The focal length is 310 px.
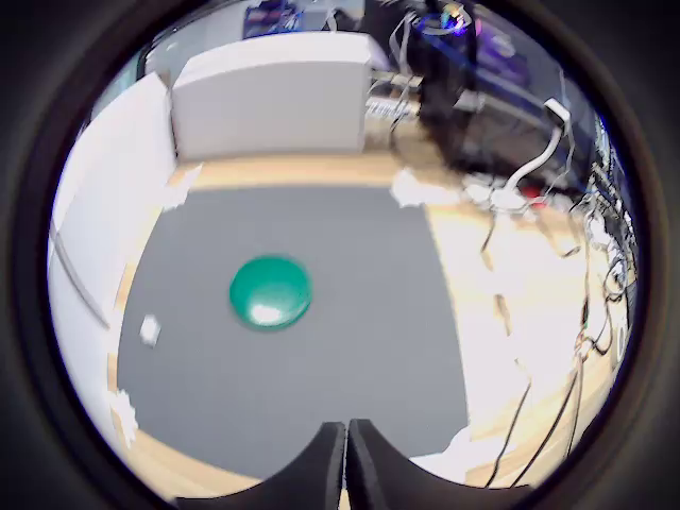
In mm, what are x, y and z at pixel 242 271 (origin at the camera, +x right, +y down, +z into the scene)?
(-103, 8, 296)

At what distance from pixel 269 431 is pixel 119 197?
13.57 inches

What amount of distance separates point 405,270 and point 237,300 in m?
0.17

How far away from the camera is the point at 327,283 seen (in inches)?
11.79

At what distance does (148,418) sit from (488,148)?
0.61 meters

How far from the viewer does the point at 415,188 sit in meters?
0.40

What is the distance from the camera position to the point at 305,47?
1.004 ft

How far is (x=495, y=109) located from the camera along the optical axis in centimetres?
33.7

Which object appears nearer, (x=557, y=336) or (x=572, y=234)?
(x=557, y=336)

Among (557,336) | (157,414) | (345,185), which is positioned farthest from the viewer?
(345,185)

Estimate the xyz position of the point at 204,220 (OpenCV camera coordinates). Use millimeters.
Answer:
(-175, -55, 340)

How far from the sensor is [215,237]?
12.81 inches

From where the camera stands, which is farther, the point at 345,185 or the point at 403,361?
the point at 345,185

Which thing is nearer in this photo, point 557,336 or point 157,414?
point 157,414

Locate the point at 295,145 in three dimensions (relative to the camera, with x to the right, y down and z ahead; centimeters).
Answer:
(-7.6, -19.2, 44.9)

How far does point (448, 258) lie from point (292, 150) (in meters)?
0.29

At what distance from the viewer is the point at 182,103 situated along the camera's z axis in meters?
0.34

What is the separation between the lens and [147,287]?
0.28 m

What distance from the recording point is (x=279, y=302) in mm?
280

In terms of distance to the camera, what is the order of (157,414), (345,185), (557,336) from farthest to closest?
1. (345,185)
2. (557,336)
3. (157,414)

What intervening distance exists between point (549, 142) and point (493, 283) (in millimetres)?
330

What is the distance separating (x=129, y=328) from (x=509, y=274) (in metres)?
0.47

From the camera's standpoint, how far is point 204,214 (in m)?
0.35
